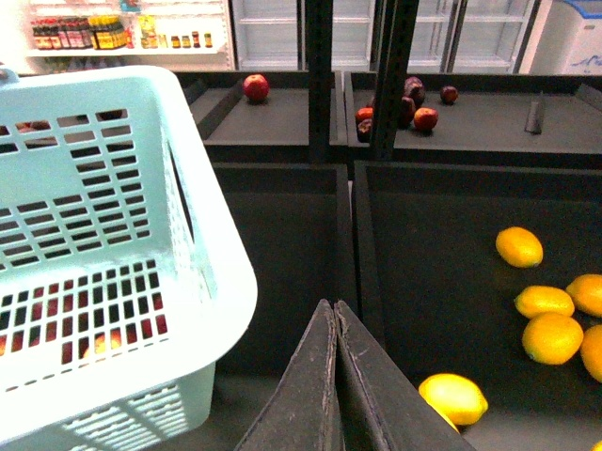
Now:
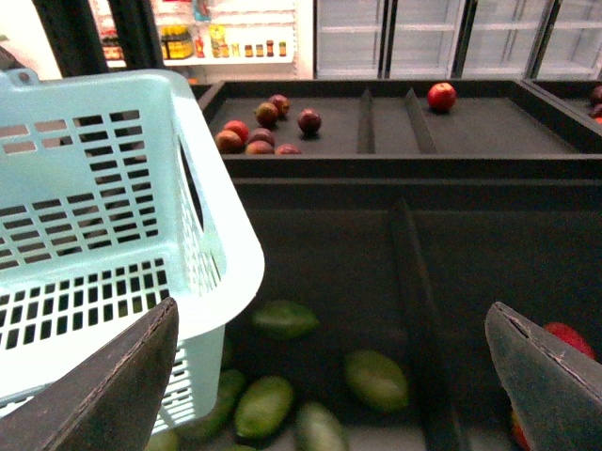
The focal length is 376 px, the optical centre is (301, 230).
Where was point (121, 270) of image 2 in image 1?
[112, 272]
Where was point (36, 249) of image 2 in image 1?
[22, 252]
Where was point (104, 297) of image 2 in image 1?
[95, 301]
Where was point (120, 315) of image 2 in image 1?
[111, 320]
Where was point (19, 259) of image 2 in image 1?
[5, 263]
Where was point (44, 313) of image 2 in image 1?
[33, 318]
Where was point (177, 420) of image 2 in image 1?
[170, 433]
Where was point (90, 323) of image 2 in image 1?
[81, 329]
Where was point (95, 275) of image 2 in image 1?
[85, 278]
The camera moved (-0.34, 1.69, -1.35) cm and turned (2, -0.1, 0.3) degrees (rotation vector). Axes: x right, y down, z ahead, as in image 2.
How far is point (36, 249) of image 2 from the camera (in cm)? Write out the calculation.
Match in image 1: (22, 252)
Lens distortion: small
With the camera's turn undone = (22, 252) rotated by (-2, 0.1, -0.3) degrees = (22, 267)
Parallax in y = 267 - 249 = 18 px
Pixels from centre = 267 - 230 = 37 px
Depth = (focal length * move down - pixels from centre * move ahead) / parallax = (376 * 1.69 - 37 * (-1.35)) / 18 = (635.44 - (-49.95)) / 18 = 685.39 / 18 = 38.1 cm
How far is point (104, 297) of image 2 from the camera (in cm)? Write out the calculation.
Match in image 1: (95, 301)
Lens distortion: small
With the camera's turn undone = (95, 301) rotated by (-2, 0.1, -0.3) degrees = (95, 316)
Parallax in y = 316 - 297 = 19 px
Pixels from centre = 316 - 230 = 86 px
Depth = (focal length * move down - pixels from centre * move ahead) / parallax = (376 * 1.69 - 86 * (-1.35)) / 19 = (635.44 - (-116.1)) / 19 = 751.54 / 19 = 39.6 cm
